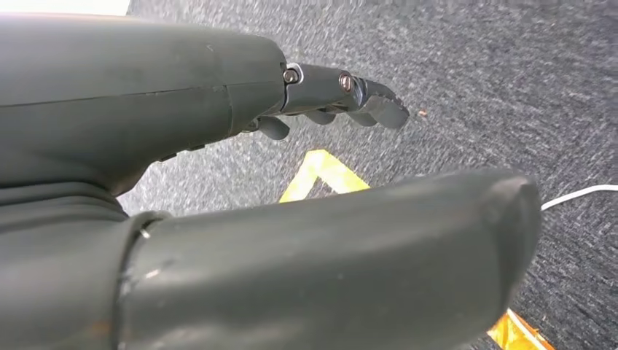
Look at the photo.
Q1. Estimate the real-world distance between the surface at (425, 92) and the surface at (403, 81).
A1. around 0.051 metres

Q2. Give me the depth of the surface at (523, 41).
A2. around 0.506 metres

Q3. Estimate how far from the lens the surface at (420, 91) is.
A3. around 0.597 metres

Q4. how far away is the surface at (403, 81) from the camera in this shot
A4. around 0.615 metres

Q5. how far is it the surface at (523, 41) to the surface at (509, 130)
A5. around 0.143 metres

